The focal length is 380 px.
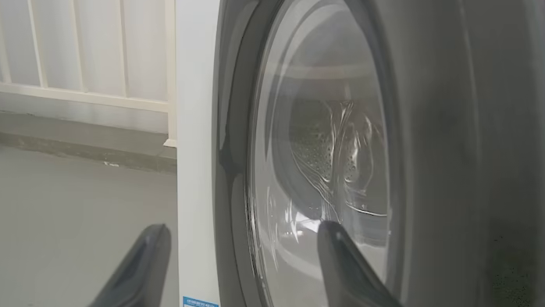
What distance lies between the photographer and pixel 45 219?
40.77 inches

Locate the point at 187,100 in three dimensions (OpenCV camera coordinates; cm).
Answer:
(-11.3, -7.0, 50.7)

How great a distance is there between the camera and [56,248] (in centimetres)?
91.9

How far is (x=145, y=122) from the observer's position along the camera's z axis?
1.41 meters

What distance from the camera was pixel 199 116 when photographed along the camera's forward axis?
0.51m

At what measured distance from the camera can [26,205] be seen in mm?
1103

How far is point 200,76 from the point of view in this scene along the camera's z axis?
48.9 cm

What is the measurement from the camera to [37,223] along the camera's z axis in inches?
40.07

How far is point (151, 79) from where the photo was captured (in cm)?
128.4

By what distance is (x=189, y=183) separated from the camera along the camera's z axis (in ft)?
1.83
